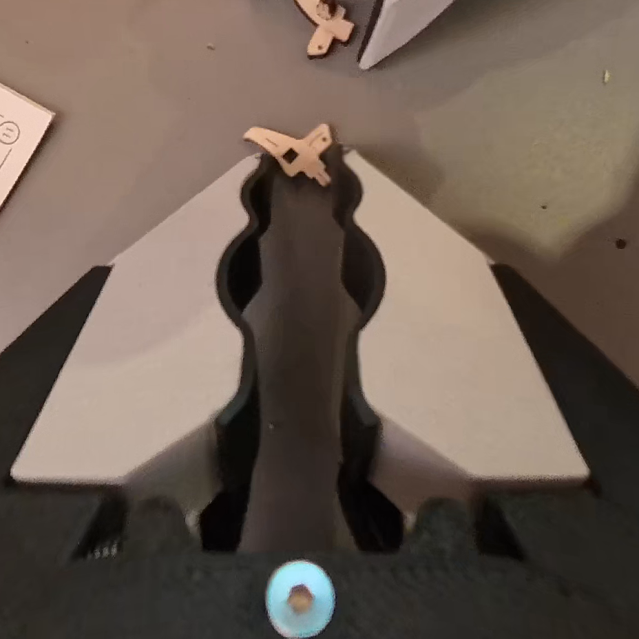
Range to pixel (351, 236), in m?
0.111 m
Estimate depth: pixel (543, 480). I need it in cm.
6.8 cm
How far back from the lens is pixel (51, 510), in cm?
6.4 cm
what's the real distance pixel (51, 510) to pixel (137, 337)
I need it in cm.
2.5 cm
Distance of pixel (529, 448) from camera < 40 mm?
nope
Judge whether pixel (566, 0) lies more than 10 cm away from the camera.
yep
